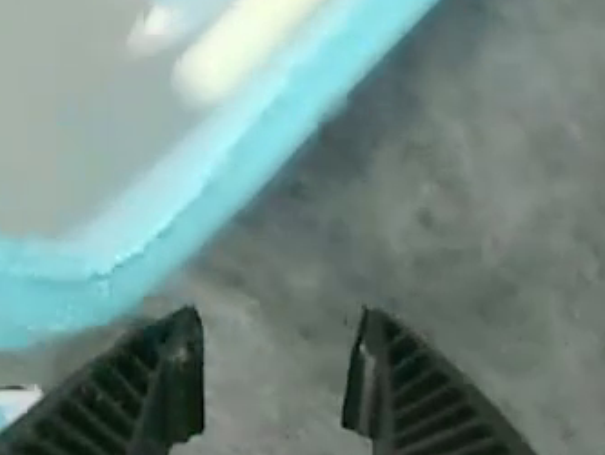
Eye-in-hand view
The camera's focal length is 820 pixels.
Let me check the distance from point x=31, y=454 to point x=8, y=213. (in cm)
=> 9.7
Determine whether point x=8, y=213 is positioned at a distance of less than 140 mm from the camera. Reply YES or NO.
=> NO
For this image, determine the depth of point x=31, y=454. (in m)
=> 0.096
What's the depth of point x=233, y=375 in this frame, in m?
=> 0.194
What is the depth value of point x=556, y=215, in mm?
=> 206
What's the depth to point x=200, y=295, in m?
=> 0.192
